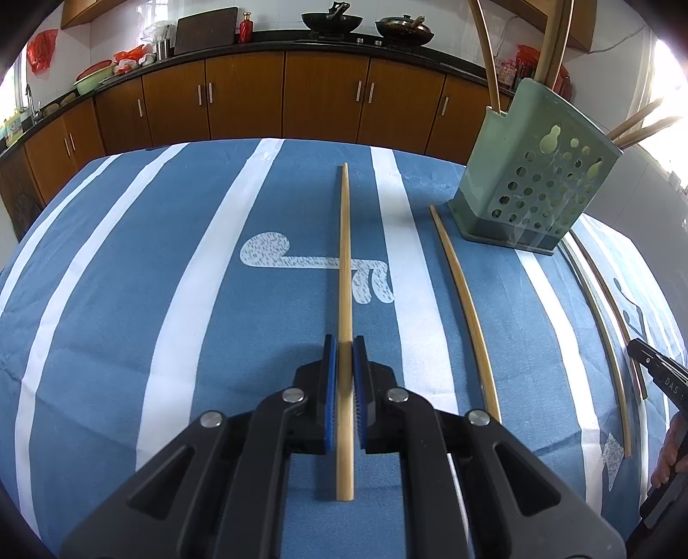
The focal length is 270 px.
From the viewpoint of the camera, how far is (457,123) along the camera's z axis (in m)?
1.125

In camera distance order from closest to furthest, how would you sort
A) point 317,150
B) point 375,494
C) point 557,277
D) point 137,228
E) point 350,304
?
point 375,494
point 350,304
point 137,228
point 557,277
point 317,150

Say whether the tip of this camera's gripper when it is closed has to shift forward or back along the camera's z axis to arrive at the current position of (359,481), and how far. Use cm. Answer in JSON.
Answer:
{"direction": "back", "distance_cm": 4.0}

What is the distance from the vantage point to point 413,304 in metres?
0.156

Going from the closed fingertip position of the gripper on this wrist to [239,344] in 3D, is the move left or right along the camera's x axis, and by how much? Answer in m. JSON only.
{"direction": "left", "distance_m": 0.053}

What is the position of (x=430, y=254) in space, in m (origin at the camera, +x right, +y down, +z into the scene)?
(0.064, -0.019, 0.188)

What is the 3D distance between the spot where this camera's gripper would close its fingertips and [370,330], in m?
0.020

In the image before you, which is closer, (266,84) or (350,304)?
(350,304)

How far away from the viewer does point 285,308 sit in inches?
5.66

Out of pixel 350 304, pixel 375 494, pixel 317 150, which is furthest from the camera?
pixel 317 150

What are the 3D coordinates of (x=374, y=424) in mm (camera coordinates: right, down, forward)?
(9, 40, 65)

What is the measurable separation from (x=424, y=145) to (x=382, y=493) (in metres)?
1.479

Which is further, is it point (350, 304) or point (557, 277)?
point (557, 277)

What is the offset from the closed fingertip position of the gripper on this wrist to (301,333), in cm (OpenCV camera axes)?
(-2.2, -0.7, 0.4)

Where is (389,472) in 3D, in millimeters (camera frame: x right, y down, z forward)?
(21, 86, 94)

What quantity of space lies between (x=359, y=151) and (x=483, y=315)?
22.8cm

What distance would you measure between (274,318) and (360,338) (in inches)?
2.00

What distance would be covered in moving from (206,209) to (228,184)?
3.9 cm

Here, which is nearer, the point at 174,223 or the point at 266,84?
the point at 174,223

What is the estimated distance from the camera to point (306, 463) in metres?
0.094

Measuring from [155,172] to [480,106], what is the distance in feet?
4.835

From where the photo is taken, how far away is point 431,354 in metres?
0.136

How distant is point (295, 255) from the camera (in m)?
0.169

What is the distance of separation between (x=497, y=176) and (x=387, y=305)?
0.128 meters

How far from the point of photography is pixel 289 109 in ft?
3.441

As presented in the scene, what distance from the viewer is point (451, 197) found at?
248mm

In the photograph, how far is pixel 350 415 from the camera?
107 millimetres
